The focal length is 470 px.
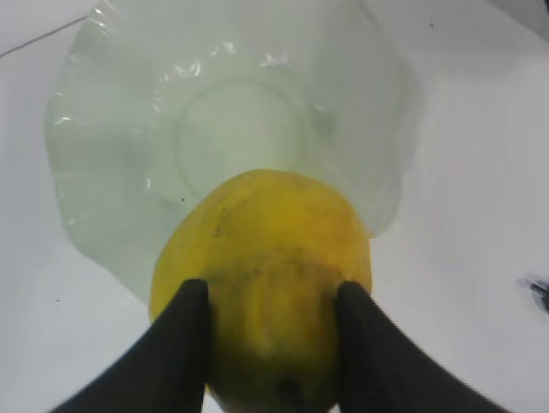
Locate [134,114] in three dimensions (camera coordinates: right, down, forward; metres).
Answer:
(-0.095, -0.062, 0.315)

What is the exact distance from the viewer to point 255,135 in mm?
320

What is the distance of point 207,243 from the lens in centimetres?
13.1

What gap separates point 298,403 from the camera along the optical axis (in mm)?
95

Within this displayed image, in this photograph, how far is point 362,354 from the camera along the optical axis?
92 mm

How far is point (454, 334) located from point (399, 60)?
176 mm

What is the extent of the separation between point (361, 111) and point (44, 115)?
0.751 feet

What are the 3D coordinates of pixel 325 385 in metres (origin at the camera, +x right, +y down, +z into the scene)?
(0.011, 0.039, 0.105)

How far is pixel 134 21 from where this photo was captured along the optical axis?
287mm

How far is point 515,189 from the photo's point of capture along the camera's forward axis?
29.5cm

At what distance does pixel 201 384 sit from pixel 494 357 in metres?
0.243

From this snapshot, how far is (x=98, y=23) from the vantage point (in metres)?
0.284

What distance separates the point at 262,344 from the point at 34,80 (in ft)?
1.066

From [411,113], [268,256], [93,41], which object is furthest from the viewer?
[411,113]

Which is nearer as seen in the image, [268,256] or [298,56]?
[268,256]

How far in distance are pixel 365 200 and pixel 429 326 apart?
87 millimetres

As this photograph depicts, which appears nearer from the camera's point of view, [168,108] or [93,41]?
[93,41]

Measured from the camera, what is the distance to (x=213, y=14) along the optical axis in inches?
11.67

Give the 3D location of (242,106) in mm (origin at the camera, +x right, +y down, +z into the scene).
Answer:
(-22, -69, 321)

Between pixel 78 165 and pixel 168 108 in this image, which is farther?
pixel 168 108

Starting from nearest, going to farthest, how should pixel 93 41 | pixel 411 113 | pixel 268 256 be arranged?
pixel 268 256
pixel 93 41
pixel 411 113

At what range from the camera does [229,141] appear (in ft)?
1.057

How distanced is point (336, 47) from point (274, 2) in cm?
4.8
